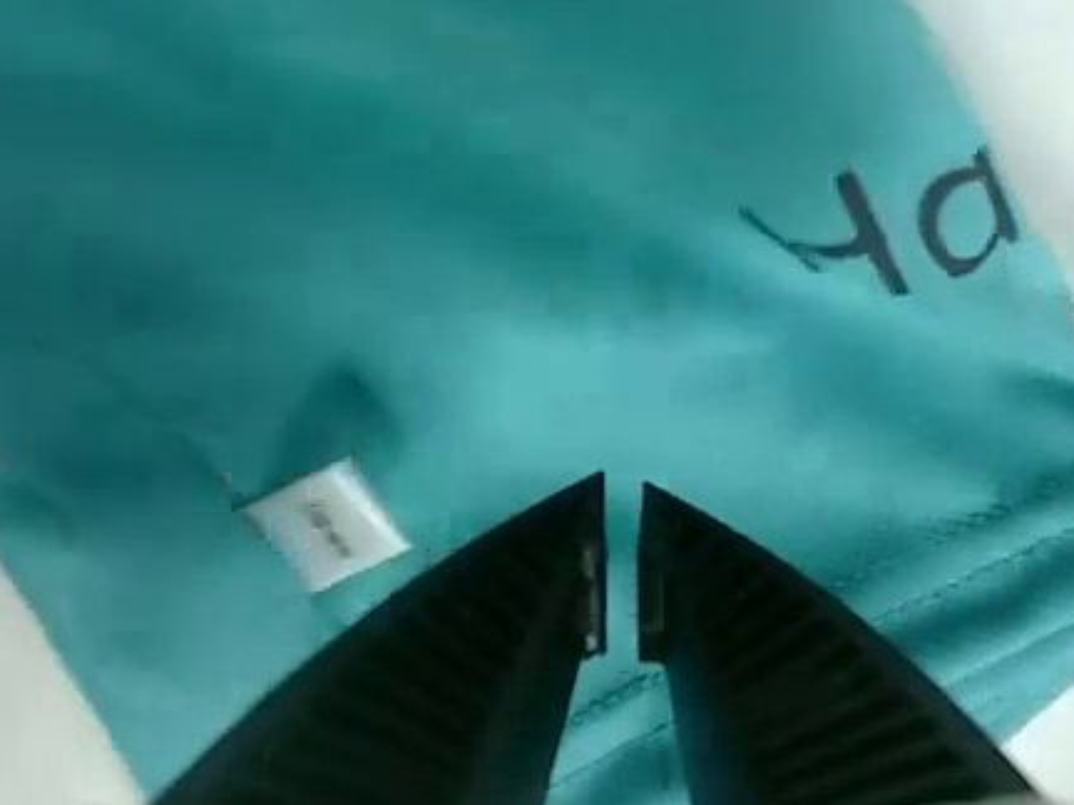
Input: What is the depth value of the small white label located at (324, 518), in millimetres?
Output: About 166 millimetres.
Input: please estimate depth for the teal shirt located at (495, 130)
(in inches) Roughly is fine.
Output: About 6 inches.
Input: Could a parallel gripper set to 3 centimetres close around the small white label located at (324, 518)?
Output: Yes.
